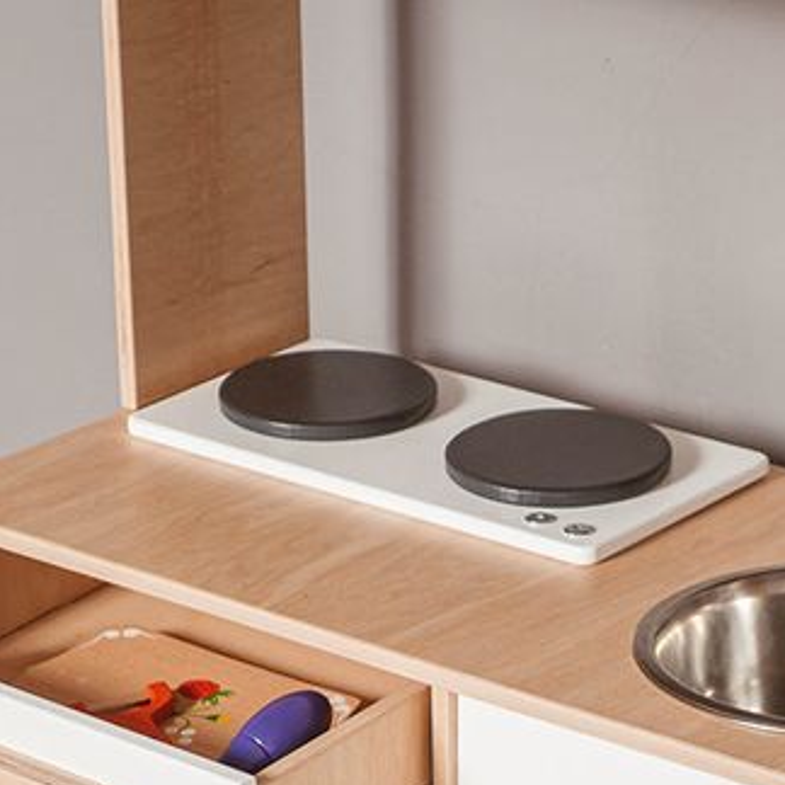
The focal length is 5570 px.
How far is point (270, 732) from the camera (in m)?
3.25
